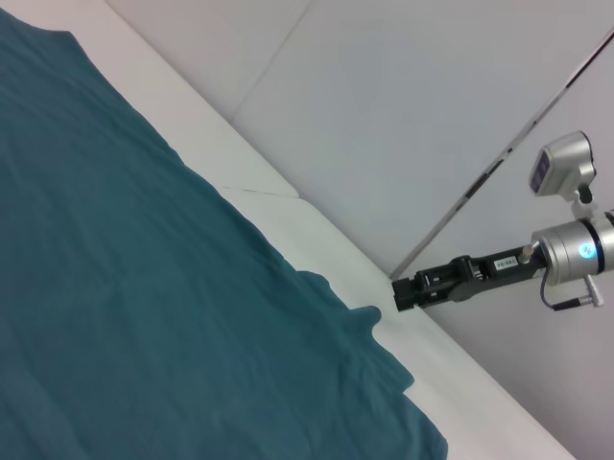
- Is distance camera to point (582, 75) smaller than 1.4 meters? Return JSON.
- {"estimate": true}
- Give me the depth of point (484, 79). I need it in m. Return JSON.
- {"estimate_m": 0.774}
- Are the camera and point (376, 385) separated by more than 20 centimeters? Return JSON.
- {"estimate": true}
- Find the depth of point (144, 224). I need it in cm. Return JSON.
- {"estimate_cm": 48.4}
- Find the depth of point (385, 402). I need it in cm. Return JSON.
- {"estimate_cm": 49.6}
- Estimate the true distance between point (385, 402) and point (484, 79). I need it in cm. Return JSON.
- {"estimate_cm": 47.5}
